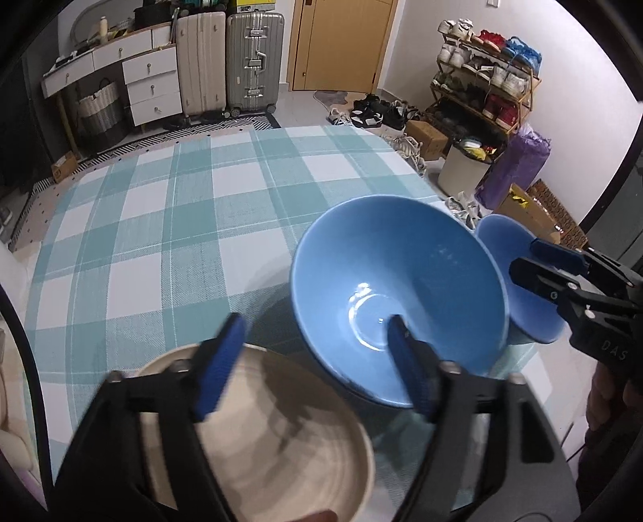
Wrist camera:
How much farther from the camera is pixel [209, 149] than the beige plate @ [265, 438], in mm? -> 273 millimetres.
The checked tablecloth @ [169, 225] is it farther from camera than pixel [292, 51]? -> No.
What is the distance between the camera and the large blue bowl @ [398, 289], in mm? -> 261 millimetres.
